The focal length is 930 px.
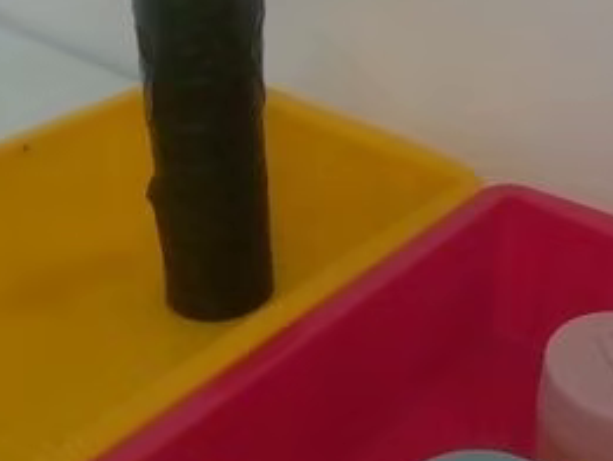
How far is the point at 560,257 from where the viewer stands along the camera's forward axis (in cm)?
36.1

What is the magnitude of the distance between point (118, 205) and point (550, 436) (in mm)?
254

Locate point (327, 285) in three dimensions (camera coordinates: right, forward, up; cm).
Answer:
(0.8, 31.5, -1.9)

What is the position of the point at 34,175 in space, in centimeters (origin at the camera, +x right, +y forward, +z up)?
(-11.6, 41.2, 2.3)

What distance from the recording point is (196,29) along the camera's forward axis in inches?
13.10

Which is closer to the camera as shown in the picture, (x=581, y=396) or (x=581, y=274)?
(x=581, y=396)

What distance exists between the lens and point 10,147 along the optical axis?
1.323 ft

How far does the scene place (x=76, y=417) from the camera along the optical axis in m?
0.36

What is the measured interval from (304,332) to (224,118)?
9.9 cm

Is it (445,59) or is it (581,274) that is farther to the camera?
(445,59)

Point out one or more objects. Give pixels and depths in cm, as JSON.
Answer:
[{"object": "red plastic bin", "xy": [332, 410], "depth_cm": 31.5}]

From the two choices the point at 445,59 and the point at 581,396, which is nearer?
the point at 581,396

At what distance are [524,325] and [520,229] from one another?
0.04m

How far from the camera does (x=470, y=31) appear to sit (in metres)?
0.44

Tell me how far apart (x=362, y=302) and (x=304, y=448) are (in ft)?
0.17

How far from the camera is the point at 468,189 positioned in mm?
377

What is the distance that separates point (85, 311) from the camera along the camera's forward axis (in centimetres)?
41.3

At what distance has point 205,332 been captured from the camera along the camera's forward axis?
0.40 metres
